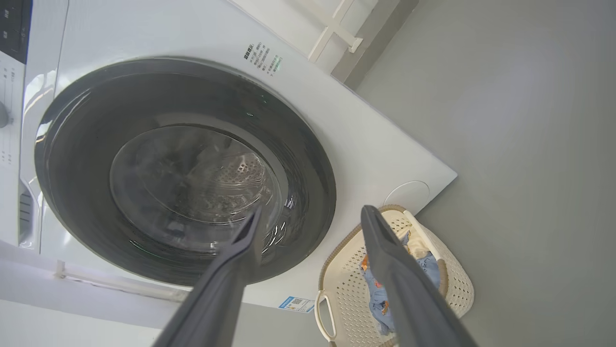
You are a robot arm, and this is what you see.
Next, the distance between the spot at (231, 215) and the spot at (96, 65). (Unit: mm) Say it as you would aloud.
Three hundred twenty-nine millimetres.
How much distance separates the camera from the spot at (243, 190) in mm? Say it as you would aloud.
Four hundred seventy-two millimetres.
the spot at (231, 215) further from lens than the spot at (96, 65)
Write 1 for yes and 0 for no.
1
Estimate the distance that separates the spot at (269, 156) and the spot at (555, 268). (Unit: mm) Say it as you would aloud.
Four hundred thirty-five millimetres.
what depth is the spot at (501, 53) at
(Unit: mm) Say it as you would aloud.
Five hundred twenty-two millimetres.
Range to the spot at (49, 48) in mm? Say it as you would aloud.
Two hundred sixty-two millimetres.
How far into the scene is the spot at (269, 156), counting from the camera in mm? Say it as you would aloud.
Three hundred fifty-seven millimetres.
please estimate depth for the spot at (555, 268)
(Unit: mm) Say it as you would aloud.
Three hundred eleven millimetres.
